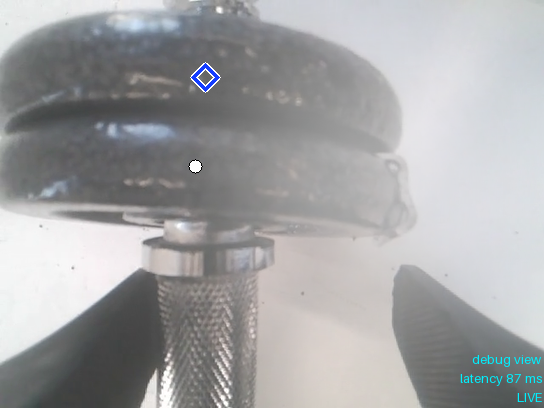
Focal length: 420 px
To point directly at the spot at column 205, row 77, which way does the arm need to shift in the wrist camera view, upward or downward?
Up
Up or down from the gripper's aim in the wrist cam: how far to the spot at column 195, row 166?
5 cm up
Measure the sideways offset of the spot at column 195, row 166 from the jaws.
1 cm left
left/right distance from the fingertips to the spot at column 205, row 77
1 cm left
